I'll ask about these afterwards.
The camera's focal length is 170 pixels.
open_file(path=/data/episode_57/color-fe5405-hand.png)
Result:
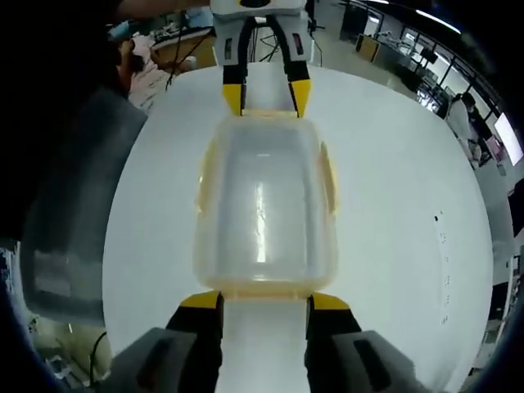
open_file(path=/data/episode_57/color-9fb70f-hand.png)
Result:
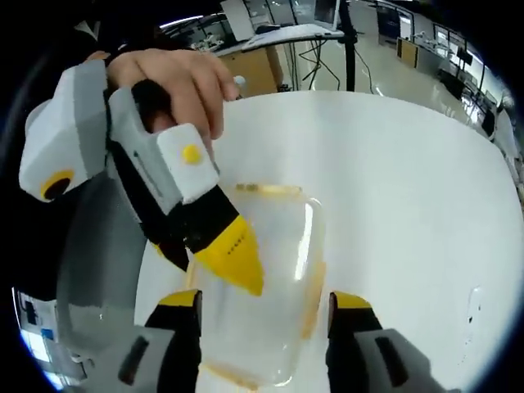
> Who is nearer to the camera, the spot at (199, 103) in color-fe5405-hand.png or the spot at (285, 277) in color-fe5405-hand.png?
The spot at (285, 277) in color-fe5405-hand.png, it seems.
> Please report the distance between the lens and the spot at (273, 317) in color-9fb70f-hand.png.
Around 6.8 inches.
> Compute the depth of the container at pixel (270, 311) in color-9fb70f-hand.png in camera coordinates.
The container at pixel (270, 311) in color-9fb70f-hand.png sits about 6.9 inches away.
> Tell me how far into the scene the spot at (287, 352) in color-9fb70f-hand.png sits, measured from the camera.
Somewhere near 5.8 inches.
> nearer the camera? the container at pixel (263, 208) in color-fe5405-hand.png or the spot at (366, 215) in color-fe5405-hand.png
Going with the container at pixel (263, 208) in color-fe5405-hand.png.
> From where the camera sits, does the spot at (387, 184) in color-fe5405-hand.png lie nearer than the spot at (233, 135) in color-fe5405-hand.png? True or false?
False
